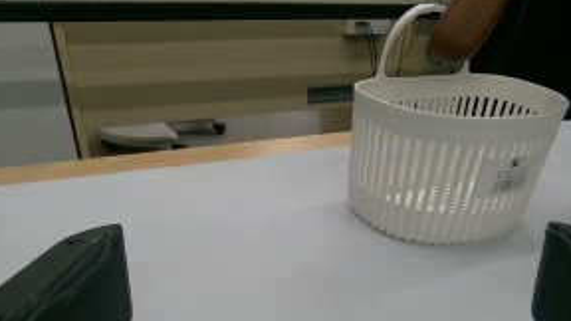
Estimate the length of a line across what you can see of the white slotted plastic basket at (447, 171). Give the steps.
Actual size ≈ 15.2 cm
Edges: (356, 83), (529, 194)
Size in the image = sqrt((529 - 356)^2 + (194 - 83)^2) = 206 px
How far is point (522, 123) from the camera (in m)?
0.270
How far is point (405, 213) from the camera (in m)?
0.312
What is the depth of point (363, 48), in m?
1.561
